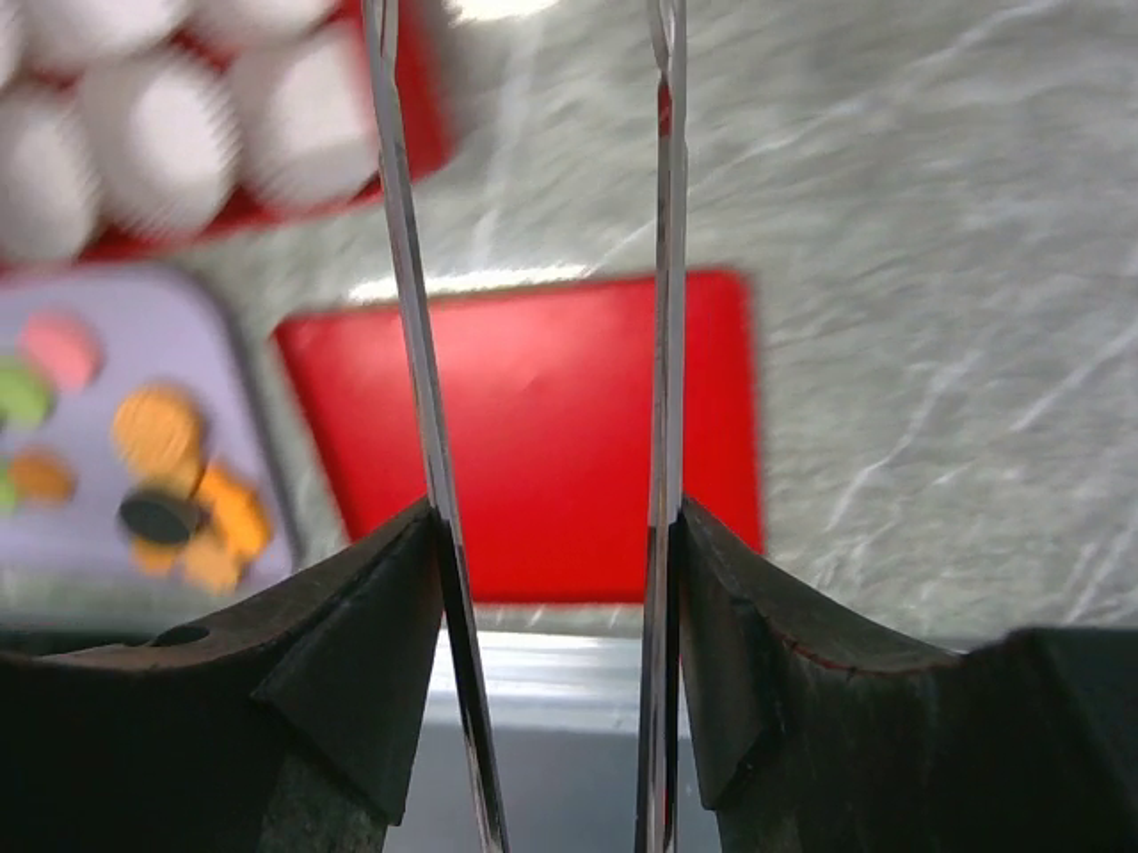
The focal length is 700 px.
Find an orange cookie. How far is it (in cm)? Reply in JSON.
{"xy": [155, 430], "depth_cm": 40.8}
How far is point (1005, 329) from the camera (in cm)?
31.4
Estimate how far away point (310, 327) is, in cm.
37.1
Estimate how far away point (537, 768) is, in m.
0.526
